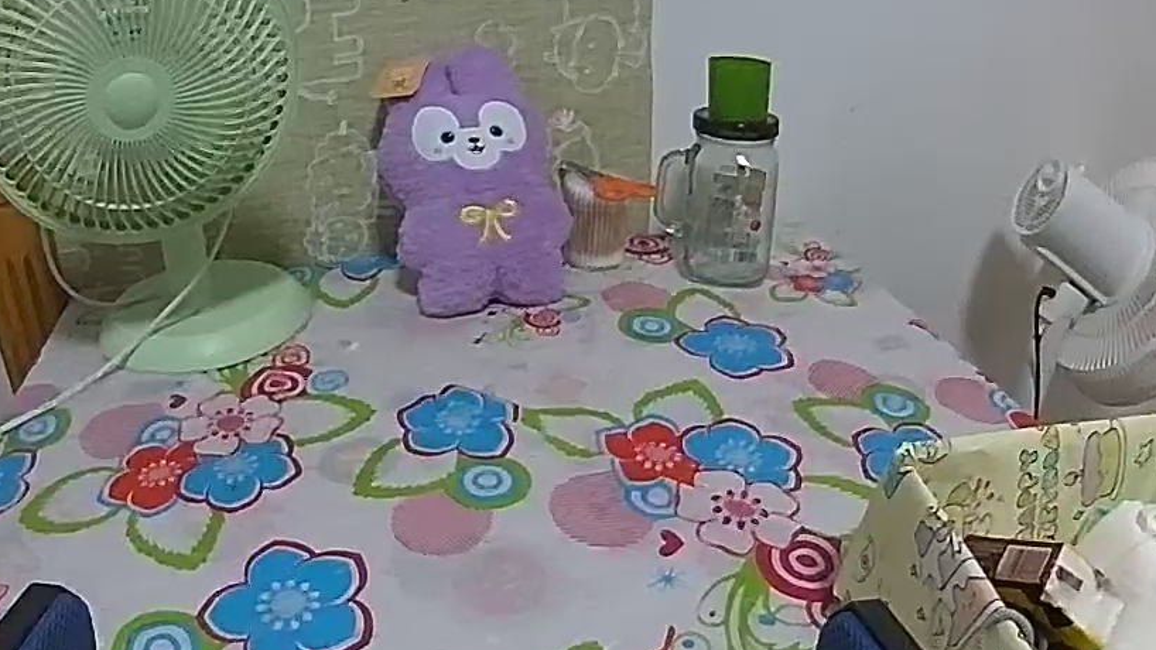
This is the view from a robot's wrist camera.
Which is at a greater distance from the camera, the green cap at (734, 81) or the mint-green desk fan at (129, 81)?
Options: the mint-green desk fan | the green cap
the green cap
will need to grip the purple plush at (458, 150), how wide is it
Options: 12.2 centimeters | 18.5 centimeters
12.2 centimeters
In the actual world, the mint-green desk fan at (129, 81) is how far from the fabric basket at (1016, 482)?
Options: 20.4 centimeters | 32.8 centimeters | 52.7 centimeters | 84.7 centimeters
52.7 centimeters
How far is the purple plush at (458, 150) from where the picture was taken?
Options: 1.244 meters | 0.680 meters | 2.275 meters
0.680 meters
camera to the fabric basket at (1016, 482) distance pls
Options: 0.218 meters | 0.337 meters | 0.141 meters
0.337 meters
